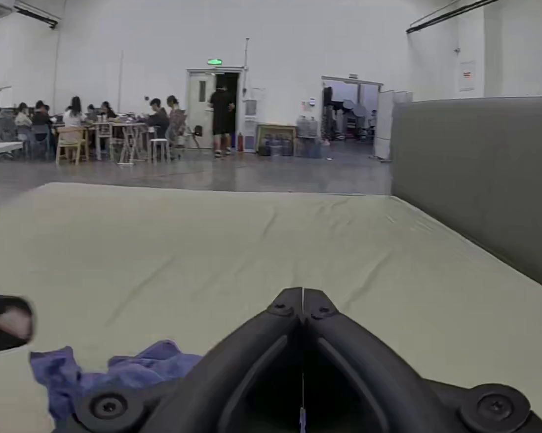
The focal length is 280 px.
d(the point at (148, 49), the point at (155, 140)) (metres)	3.479
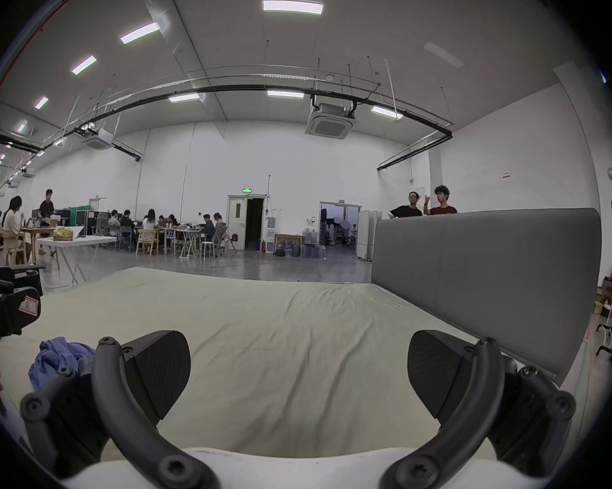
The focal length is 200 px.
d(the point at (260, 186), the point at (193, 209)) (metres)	2.829
